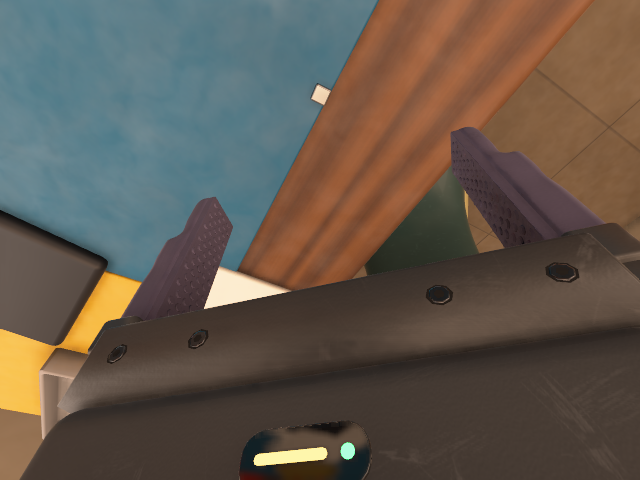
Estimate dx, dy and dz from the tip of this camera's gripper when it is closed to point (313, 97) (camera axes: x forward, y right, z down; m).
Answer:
(0.126, -0.011, -0.098)

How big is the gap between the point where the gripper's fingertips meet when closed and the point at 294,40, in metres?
0.169

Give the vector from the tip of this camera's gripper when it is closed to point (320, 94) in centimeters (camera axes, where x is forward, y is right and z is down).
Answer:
(12.4, -0.4, -10.0)

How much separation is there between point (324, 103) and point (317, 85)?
0.016 meters

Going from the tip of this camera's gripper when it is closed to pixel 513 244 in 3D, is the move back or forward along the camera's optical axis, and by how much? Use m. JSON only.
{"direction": "back", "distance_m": 0.054}

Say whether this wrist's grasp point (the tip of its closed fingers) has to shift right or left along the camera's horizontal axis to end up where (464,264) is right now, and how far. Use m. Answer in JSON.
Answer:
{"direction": "right", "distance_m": 0.024}

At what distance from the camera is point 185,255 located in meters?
0.121

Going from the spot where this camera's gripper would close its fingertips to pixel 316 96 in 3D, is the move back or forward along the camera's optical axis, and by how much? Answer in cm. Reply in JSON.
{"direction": "forward", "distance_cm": 12.5}

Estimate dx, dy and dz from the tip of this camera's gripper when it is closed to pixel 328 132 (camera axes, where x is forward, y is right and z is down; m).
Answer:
(0.153, 0.003, -0.077)

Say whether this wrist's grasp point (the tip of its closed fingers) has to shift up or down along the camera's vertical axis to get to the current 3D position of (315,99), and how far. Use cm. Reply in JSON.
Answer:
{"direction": "up", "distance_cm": 9.7}

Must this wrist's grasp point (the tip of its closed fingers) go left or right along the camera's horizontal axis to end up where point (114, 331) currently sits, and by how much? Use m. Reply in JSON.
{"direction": "left", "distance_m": 0.056}

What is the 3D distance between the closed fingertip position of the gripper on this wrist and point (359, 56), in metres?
0.172

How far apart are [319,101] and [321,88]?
1.1 centimetres

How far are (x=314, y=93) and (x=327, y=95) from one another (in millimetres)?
11

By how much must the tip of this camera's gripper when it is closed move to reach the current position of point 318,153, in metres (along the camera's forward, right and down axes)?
(0.167, -0.006, -0.061)

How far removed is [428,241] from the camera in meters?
0.741

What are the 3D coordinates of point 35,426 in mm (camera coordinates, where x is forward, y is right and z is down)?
(1419, -1284, 841)

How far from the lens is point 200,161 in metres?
0.318

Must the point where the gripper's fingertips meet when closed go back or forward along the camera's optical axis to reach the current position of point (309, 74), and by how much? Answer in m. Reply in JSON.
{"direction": "forward", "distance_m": 0.117}

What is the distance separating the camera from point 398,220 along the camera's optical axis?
370mm
